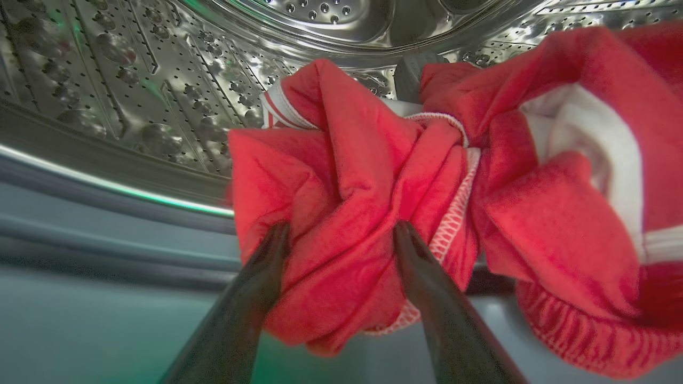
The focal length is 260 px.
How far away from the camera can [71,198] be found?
0.308ft

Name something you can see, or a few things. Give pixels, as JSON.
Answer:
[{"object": "red clothes", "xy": [347, 175]}]

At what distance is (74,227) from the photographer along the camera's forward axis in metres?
0.091
